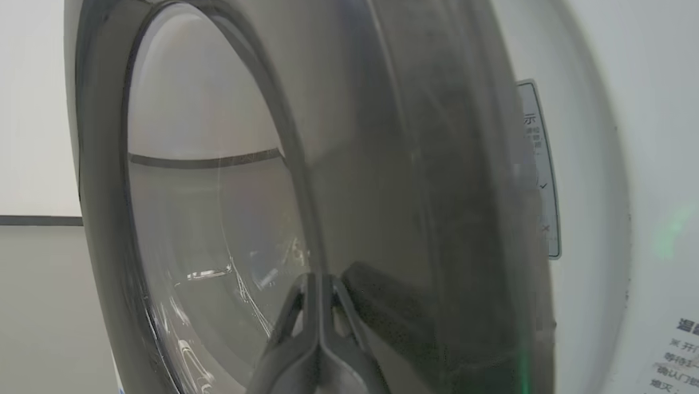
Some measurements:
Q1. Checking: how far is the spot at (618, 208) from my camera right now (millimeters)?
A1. That's 153 mm.

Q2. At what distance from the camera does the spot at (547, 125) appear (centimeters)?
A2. It's about 17 cm away.

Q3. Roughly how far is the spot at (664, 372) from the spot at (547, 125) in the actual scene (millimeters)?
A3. approx 103 mm

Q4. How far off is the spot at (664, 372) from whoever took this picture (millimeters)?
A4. Its depth is about 151 mm.

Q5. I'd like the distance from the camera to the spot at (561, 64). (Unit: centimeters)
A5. The camera is 16 cm from the spot at (561, 64).

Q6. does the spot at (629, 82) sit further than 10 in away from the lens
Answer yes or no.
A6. no

